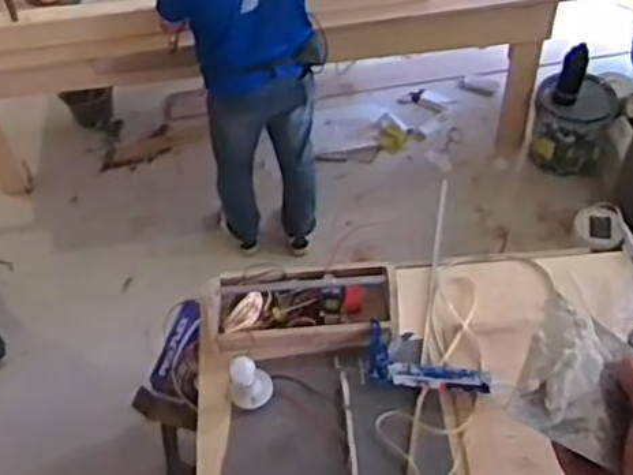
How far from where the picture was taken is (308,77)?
7.886 ft

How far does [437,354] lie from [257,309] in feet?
1.38

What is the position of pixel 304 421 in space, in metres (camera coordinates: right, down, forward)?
(-0.025, 0.397, 1.693)

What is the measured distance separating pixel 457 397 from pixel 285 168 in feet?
4.07

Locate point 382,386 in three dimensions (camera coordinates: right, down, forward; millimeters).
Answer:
(142, 322, 1694)

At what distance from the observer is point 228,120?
2.50 meters

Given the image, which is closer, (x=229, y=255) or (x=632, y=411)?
(x=632, y=411)

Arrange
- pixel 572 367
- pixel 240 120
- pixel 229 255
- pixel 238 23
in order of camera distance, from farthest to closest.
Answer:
pixel 229 255
pixel 240 120
pixel 238 23
pixel 572 367

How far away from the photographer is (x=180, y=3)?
2.18 m

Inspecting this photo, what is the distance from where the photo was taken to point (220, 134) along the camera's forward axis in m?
2.53

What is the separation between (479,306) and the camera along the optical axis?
187.6 centimetres

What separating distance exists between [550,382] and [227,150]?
7.063 feet

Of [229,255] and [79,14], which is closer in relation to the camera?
[79,14]

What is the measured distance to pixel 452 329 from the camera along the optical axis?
1.82 m

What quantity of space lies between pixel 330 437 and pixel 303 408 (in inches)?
3.61

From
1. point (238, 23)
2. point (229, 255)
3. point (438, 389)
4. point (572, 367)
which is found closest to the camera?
point (572, 367)

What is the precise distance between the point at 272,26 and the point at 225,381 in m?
1.03

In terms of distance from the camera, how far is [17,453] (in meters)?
2.41

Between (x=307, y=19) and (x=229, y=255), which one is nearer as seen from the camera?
(x=307, y=19)

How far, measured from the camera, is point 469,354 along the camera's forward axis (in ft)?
5.88

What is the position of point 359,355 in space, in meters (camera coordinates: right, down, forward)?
(0.096, 0.264, 1.756)

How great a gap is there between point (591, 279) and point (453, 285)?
1.036 feet

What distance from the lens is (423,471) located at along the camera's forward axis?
1618 mm
